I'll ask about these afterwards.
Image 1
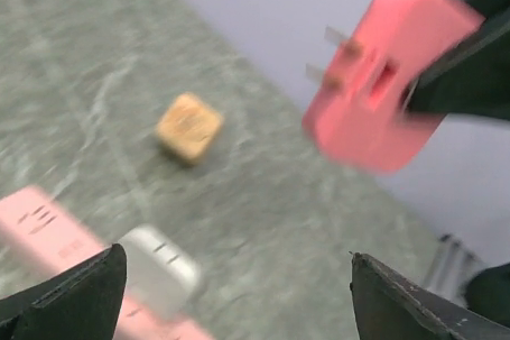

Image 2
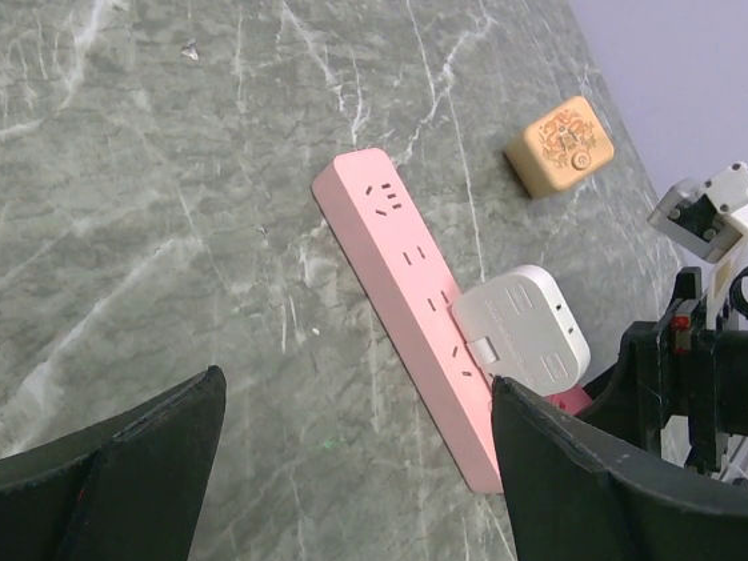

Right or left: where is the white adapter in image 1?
left

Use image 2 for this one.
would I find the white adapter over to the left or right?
right

